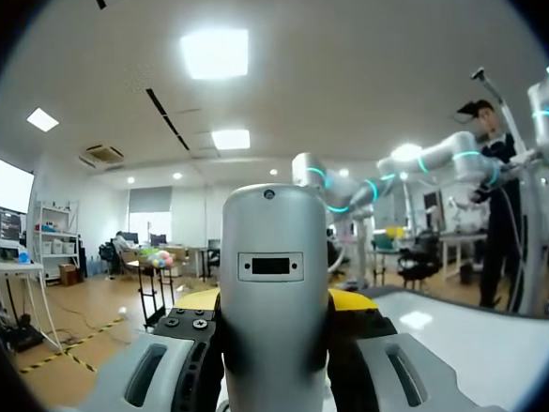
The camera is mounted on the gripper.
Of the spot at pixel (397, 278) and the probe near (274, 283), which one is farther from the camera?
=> the spot at pixel (397, 278)
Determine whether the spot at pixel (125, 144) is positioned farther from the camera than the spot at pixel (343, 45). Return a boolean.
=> true
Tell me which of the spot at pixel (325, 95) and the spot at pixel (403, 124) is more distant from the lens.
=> the spot at pixel (403, 124)
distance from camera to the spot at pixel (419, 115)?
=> 8 ft
